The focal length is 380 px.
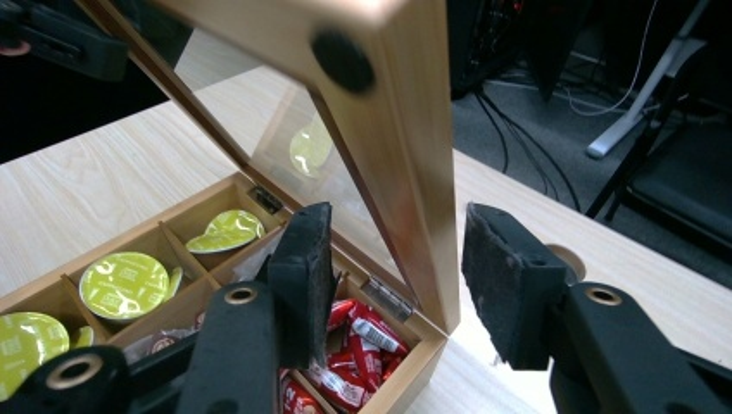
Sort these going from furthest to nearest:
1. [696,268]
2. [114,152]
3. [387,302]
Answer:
[696,268]
[114,152]
[387,302]

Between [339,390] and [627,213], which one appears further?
[627,213]

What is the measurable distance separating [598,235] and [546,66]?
4.843 ft

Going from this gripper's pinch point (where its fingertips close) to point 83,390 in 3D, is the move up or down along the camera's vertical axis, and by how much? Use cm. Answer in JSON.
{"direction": "down", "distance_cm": 1.8}

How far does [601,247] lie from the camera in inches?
15.40

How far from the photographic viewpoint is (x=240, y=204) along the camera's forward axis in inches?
13.30

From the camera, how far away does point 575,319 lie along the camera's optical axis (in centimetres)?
6.3

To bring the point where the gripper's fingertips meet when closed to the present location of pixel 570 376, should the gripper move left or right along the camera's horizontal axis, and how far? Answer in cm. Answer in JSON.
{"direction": "right", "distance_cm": 2.7}

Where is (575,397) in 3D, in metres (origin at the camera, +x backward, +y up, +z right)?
(-0.063, -0.032, 0.036)

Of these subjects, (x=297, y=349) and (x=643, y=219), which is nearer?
(x=297, y=349)

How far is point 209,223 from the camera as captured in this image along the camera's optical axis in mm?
327

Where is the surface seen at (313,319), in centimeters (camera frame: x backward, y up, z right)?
(-7.3, -2.2, -1.0)

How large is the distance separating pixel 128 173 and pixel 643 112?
2.058m

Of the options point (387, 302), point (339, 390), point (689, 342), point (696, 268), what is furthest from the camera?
point (696, 268)

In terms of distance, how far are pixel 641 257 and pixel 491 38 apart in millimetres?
1681

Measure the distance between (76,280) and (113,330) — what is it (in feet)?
0.147

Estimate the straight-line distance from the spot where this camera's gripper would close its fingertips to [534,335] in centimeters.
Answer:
5.0

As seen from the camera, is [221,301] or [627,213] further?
[627,213]

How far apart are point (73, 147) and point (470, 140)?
139.9 centimetres

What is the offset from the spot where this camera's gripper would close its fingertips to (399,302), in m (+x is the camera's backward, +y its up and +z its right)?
(-0.140, -0.058, 0.014)

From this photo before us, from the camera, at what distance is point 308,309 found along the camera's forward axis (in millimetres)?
72

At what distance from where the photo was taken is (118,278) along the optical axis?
0.264 meters

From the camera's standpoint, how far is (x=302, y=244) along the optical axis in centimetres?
7.8

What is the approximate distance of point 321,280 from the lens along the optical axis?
0.079m

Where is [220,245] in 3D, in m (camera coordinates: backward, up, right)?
(-0.279, -0.029, -0.108)

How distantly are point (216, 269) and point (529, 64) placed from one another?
1.970 metres

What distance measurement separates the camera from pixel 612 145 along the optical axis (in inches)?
61.36
